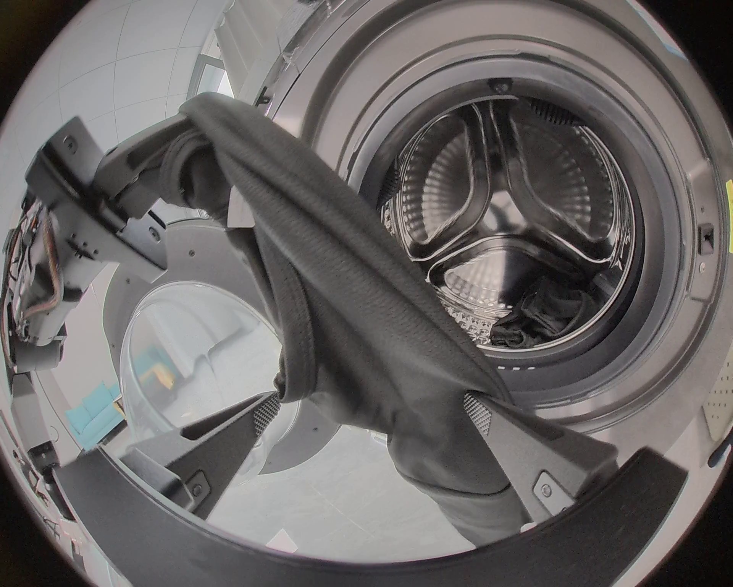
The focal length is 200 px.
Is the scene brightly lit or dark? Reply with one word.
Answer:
Bright
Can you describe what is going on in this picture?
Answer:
A robot gripper is holding a dark piece of clothing in front of an open front-loading washing machine. Another robot arm on the left is also in contact with the cloth. More dark fabric lies inside the shiny metal drum.
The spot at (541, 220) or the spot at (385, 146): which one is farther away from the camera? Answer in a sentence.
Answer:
That's the spot at (541, 220).
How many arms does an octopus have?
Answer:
An octopus has eight arms.
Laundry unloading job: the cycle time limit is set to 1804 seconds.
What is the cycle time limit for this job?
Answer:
1804 seconds
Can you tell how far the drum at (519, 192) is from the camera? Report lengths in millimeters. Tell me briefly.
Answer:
Approximately 279 mm.
